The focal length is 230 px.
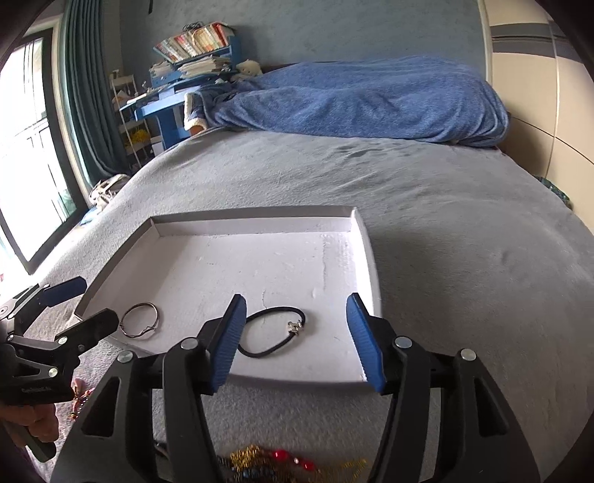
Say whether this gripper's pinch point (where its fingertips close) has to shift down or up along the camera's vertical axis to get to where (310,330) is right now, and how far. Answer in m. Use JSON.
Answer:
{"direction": "down", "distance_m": 0.033}

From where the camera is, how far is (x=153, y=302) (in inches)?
8.23

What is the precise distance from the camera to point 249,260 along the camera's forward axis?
0.249m

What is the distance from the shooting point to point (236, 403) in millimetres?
131

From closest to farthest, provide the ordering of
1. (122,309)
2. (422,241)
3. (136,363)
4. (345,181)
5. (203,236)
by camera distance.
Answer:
(136,363), (122,309), (422,241), (203,236), (345,181)

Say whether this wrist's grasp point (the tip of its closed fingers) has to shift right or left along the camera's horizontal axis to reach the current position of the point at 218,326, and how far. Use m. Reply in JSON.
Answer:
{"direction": "left", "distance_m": 0.033}

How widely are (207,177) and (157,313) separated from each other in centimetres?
37.2

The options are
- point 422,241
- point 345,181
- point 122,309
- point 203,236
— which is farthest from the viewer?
point 345,181

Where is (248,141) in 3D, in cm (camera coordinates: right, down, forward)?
(-15.7, -34.9, 71.5)

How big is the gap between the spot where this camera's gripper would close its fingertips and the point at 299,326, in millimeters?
55

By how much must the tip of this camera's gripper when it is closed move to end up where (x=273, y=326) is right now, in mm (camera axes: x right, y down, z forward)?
(-18, 32, 52)

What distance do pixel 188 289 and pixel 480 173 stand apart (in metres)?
0.661

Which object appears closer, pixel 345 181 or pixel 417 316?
pixel 417 316

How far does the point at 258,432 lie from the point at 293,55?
1.812 meters

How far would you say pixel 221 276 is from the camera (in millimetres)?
234

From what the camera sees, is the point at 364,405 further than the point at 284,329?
No

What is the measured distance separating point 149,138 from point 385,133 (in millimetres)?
2033

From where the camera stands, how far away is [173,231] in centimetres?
29.8

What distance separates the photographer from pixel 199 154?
2.133 feet

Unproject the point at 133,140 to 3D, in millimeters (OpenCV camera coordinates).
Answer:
(-1460, -932, 1537)

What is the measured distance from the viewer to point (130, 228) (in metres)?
0.342

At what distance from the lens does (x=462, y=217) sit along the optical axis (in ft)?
0.921

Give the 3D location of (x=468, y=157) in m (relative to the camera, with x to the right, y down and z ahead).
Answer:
(0.542, -0.269, 0.519)

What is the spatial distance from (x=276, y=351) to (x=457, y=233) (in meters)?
0.272

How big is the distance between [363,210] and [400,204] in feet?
0.219

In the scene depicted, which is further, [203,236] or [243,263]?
[203,236]

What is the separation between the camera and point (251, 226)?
0.278 metres
